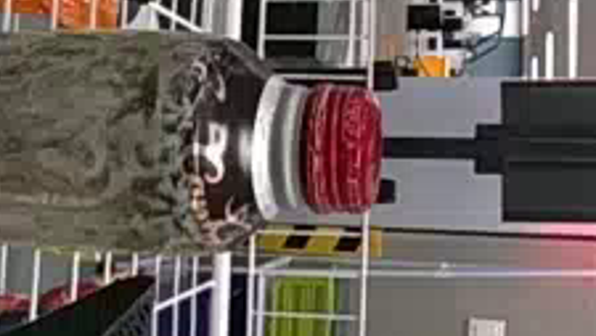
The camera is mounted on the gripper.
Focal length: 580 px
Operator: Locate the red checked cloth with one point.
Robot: Not in frame.
